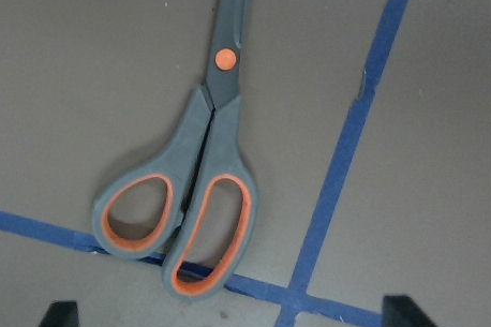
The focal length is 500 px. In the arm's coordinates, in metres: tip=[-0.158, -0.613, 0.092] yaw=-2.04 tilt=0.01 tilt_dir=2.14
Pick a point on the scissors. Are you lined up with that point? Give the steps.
Scissors: at (201, 158)
Where the gripper would land: (215, 219)
Gap right in the image ≈ -0.007 m
Gap up in the image ≈ 0.034 m
Image right, in the arm's axes = (cos(yaw), sin(yaw)) = (cos(-2.04), sin(-2.04)) = (-0.452, -0.892)
Image up, in the arm's axes = (-sin(yaw), cos(yaw)) = (0.892, -0.452)
Move = gap right * image right + gap up * image up = -0.007 * (-0.452, -0.892) + 0.034 * (0.892, -0.452) = (0.033, -0.009) m
New position = tip + move = (-0.158, -0.613) + (0.033, -0.009) = (-0.125, -0.622) m
Length of the move = sqrt(0.033^2 + (-0.009)^2) = 0.034 m
Lined up (within 0.02 m)? 0.034 >= 0.02, so no
